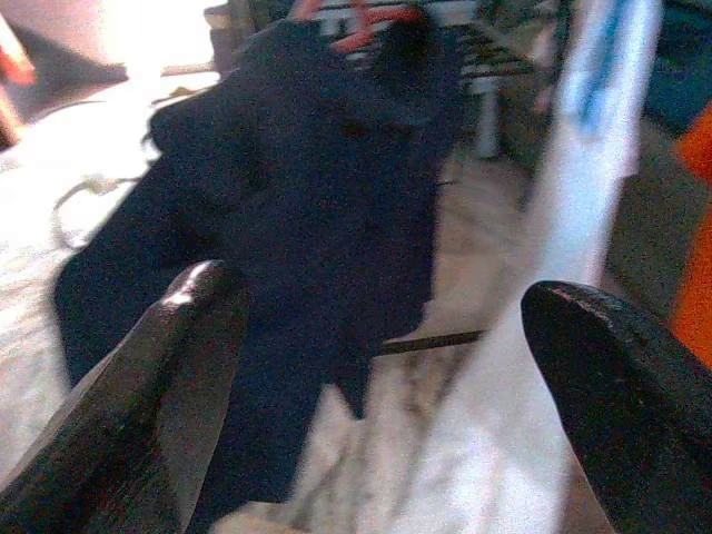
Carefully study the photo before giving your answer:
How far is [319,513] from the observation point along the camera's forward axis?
776 millimetres

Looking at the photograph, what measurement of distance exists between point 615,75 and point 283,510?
0.792m

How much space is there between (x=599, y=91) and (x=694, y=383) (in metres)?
0.299

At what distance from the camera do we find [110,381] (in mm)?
61

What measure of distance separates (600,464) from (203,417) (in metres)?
0.068

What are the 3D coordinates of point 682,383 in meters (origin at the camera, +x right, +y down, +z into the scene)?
(0.044, 0.016, 0.061)

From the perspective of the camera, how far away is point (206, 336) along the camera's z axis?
0.250ft

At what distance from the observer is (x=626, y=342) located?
6.8 centimetres

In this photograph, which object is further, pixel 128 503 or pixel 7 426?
pixel 7 426

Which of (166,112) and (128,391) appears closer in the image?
(128,391)

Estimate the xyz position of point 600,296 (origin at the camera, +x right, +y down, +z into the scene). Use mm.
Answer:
(43, 5, 80)

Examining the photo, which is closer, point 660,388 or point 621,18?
point 660,388

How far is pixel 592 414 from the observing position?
0.077 m

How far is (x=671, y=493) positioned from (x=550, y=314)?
36mm

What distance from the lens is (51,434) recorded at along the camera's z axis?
0.185ft

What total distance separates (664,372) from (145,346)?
0.244 ft

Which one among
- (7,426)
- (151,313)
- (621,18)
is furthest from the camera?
(7,426)

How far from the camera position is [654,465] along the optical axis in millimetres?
63

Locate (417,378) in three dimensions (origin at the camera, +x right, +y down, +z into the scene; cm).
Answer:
(12.0, 23.3, 94.2)

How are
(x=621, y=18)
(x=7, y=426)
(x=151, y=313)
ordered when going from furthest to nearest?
(x=7, y=426), (x=621, y=18), (x=151, y=313)

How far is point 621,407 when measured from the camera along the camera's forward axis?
0.069 meters

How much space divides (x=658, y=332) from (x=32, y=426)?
109.6 centimetres

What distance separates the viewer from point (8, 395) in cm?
91.9
